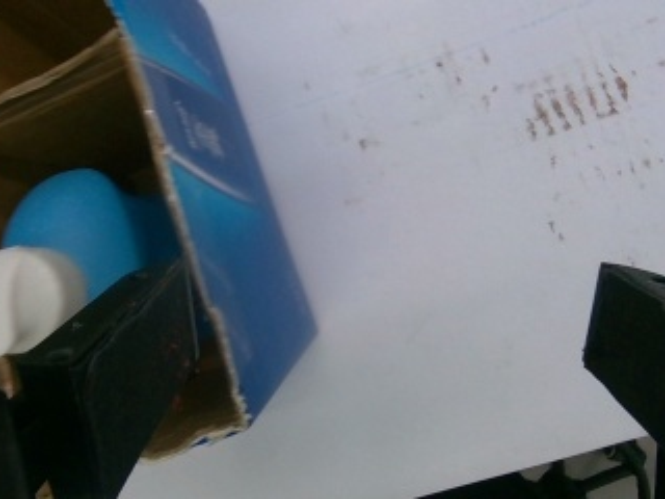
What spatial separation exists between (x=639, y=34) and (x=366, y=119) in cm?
19.9

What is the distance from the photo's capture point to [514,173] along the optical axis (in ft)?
1.066

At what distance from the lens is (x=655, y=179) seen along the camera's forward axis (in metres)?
0.323

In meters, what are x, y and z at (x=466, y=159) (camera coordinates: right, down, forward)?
(0.097, -0.066, 0.325)

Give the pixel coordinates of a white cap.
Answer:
(13, 298)

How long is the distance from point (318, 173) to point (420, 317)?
0.136m

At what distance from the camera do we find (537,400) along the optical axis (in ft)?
1.118

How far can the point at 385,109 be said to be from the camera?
1.068 feet

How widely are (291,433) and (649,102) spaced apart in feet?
1.192

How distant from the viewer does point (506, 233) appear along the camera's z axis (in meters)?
0.337

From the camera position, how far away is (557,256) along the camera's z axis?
0.338 m

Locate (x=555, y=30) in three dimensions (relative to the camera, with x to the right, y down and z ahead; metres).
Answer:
(0.155, -0.152, 0.307)

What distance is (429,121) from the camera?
322 millimetres

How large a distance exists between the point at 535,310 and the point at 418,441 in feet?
0.447

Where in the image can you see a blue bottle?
[73,223]

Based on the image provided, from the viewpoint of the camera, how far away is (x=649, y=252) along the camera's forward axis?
0.334m
